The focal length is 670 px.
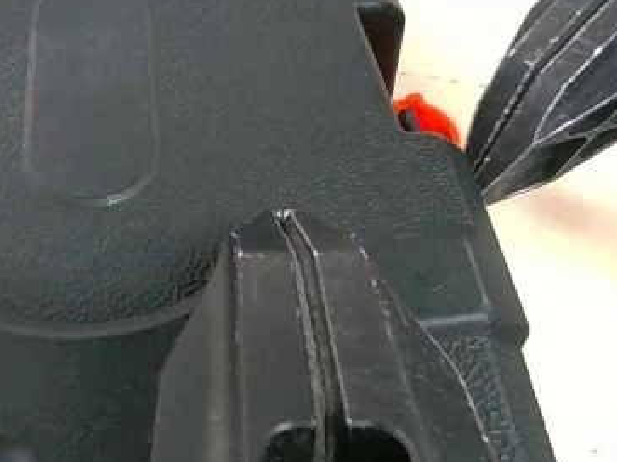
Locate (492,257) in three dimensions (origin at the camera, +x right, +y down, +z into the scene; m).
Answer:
(0.031, 0.004, 0.121)

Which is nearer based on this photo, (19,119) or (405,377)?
(405,377)

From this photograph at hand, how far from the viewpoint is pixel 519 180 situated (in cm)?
13.8

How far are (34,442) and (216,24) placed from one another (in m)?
0.086

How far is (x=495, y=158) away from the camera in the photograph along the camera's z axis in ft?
0.437

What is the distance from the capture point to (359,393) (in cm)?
6.2

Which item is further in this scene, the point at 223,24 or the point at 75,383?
the point at 223,24

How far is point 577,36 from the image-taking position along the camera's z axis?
0.436ft

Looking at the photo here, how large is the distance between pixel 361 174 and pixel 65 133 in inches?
2.09

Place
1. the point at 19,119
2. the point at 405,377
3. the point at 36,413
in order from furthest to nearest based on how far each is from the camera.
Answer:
the point at 19,119 > the point at 36,413 > the point at 405,377

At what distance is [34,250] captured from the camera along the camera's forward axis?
0.335 ft

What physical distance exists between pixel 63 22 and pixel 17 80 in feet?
0.056

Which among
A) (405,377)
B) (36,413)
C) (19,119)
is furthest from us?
(19,119)

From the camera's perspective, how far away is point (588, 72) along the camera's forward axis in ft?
0.427

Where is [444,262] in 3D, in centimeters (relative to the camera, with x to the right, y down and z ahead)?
(2.3, 0.5, 11.7)

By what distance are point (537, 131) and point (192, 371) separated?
9.0 centimetres

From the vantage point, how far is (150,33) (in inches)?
5.11

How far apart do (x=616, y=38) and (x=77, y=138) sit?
101 mm

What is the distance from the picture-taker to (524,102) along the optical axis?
0.436 ft

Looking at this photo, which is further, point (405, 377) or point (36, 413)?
point (36, 413)

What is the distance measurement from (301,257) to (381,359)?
1.5cm

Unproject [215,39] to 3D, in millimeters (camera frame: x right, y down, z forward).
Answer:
(-19, -38, 131)

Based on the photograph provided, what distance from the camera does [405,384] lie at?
6.4cm
